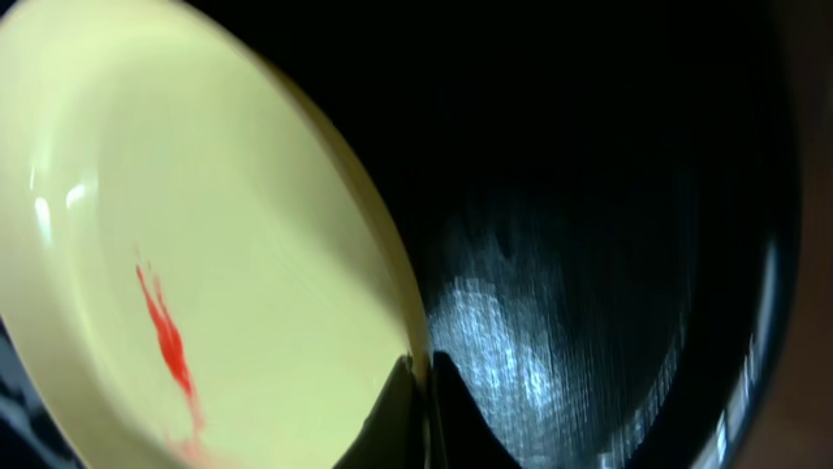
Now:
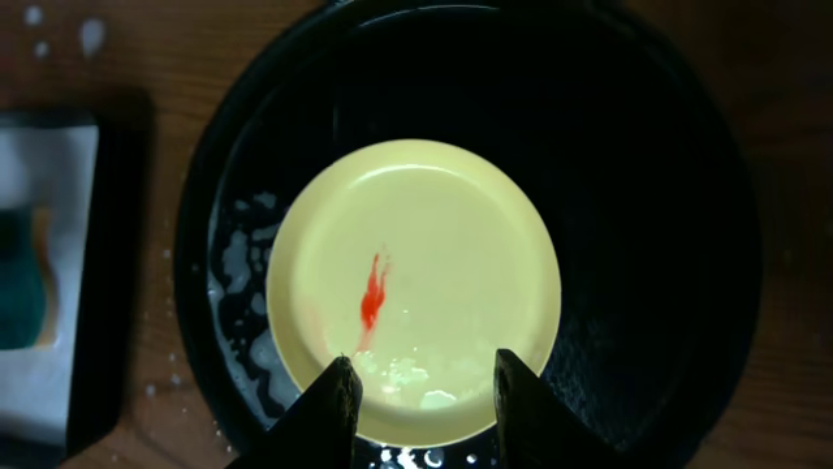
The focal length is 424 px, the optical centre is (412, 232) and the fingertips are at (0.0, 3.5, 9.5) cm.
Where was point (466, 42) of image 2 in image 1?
out of view
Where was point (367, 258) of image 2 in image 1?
[131, 278]
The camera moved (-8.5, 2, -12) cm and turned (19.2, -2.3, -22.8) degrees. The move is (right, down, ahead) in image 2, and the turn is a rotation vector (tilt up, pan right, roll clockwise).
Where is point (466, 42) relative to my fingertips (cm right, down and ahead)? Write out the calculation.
Match in image 1: out of view, so can't triangulate
Estimated depth ≈ 27.6 cm
Right of the camera = (x − centre x) × depth / focal length = (466 − 412) × 27.6 / 424 = 3.5 cm
Down from the camera = (y − centre y) × depth / focal length = (42 − 232) × 27.6 / 424 = -12.4 cm
From the fingertips = (right, down, depth) − fingertips = (3.5, -12.4, 27.6) − (0.0, 3.5, 9.5) = (3.5, -15.9, 18.1) cm
If I closed now, would that point be between the fingertips? no
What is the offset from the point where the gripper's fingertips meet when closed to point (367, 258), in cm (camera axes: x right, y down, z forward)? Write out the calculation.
Match in image 1: (131, 278)
Lens distortion: small
Corrected for the turn = (131, 278) rotated by (-19.2, 2.3, 22.8) degrees = (118, 308)
Parallax in x = 118 − 367 = -249 px
Pixels from centre = 118 − 412 = -294 px
Depth = (focal length × move right − pixels from centre × move ahead) / parallax = (424 × (-8.5) − (-294) × (-12)) / (-249) = (-3604 − 3528) / (-249) = -7132 / (-249) = 28.6 cm
Right of the camera = (x − centre x) × depth / focal length = (367 − 412) × 28.6 / 424 = -3.0 cm
Down from the camera = (y − centre y) × depth / focal length = (258 − 232) × 28.6 / 424 = 1.8 cm
From the fingertips = (right, down, depth) − fingertips = (-3.0, 1.8, 28.6) − (0.0, 3.5, 9.5) = (-3.0, -1.7, 19.1) cm
If I closed now, would that point be between the fingertips? no
